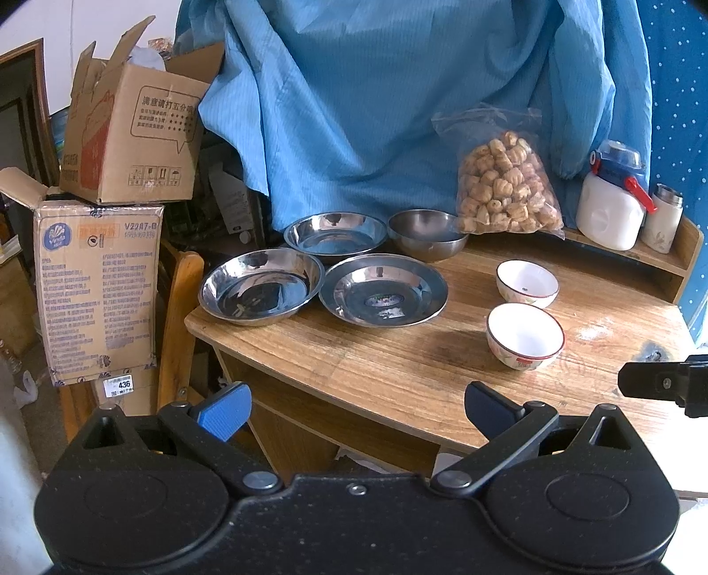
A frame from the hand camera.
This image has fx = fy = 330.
Can you tell how far point <587, 204> is from the camera? Give it in inches. Digits only.
Answer:
15.2
Can you tell if point <109, 245> is more than 7.8 inches away from the camera?
Answer:
Yes.
Does the camera see point <440, 120> at a greater distance than point <122, 143>?
Answer:
Yes.
